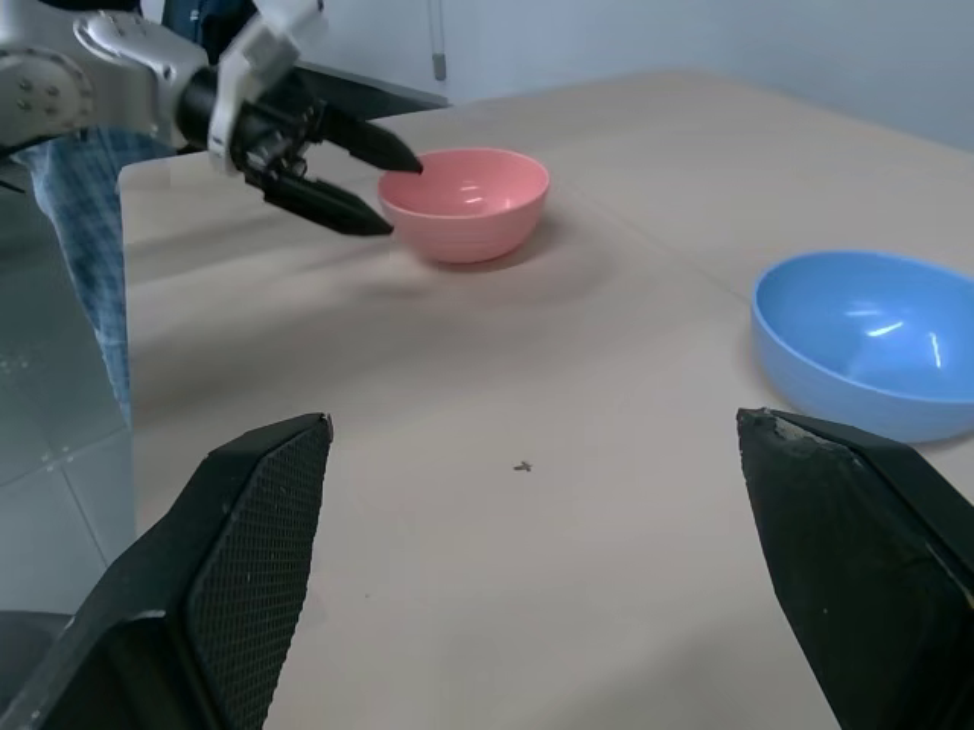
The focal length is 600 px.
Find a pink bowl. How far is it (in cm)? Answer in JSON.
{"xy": [461, 228], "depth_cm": 39.9}
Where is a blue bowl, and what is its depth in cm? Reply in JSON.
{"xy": [863, 335], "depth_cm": 34.0}
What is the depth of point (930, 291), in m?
0.324
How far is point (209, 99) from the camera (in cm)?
35.4
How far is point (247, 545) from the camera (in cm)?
6.8
